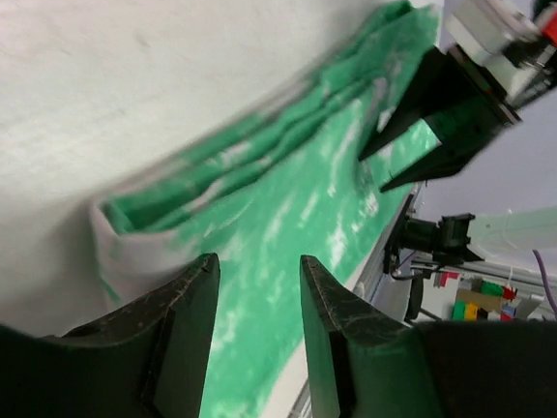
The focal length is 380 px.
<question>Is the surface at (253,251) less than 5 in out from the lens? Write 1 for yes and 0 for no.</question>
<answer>0</answer>
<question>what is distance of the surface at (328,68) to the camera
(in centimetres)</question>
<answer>26.5 cm.</answer>
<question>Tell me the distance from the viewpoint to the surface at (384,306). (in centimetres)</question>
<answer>78.3 cm.</answer>
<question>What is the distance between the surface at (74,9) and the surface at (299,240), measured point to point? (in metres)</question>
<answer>0.187 m.</answer>
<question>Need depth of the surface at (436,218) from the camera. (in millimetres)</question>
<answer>1029 mm.</answer>
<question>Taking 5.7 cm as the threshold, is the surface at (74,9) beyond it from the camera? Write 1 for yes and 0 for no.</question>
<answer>1</answer>
